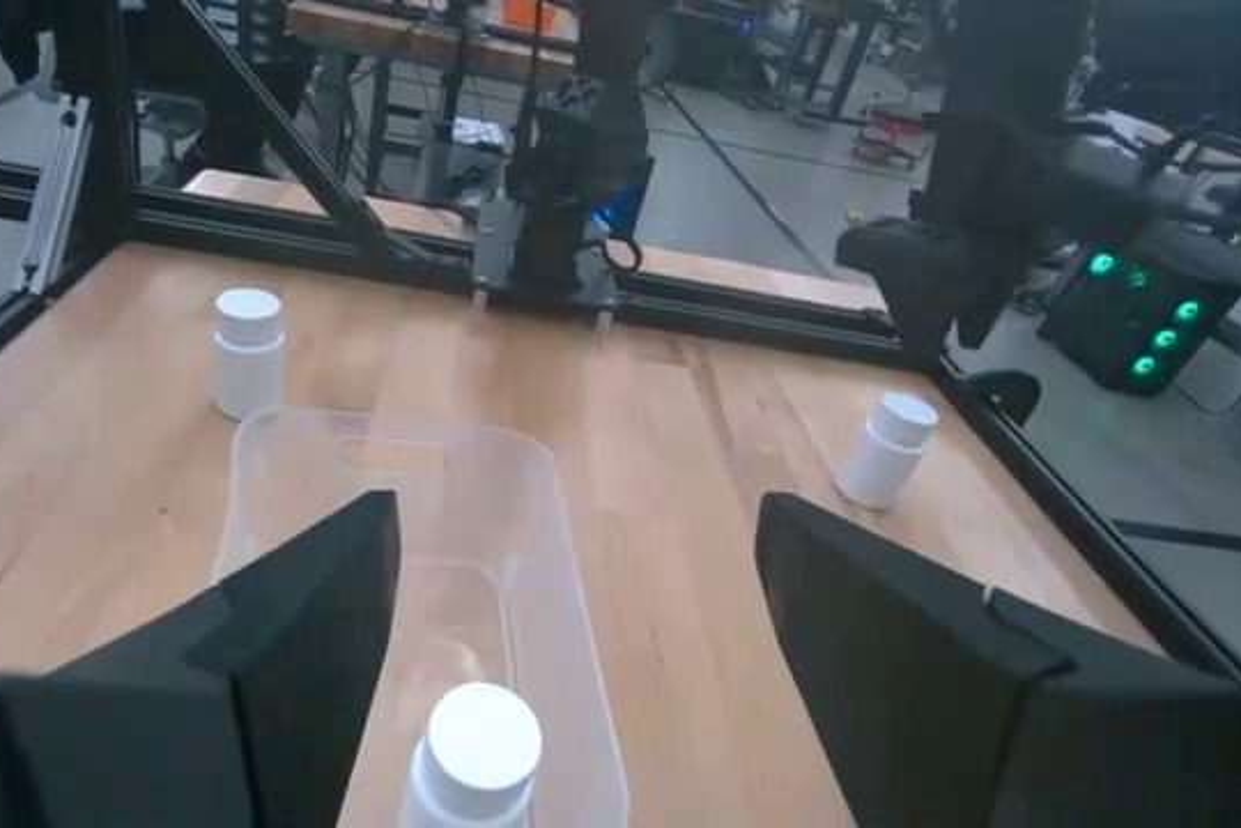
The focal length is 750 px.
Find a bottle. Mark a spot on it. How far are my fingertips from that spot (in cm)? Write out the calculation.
Where the fingertips would meet: at (588, 539), depth ~ 10.9 cm
Bottle: at (479, 750), depth ~ 22.2 cm
Forward = object depth - fingertip depth = 22.2 - 10.9 = 11.3 cm
Right of the fingertips ~ -2.2 cm
Down from the fingertips ~ 8.3 cm
Straight-line distance = sqrt(forward**2 + right**2 + down**2) = sqrt(11.3**2 + (-2.2)**2 + 8.3**2) = 14.2 cm
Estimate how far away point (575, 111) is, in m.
0.55
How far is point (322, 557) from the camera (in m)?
0.08
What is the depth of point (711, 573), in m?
0.41
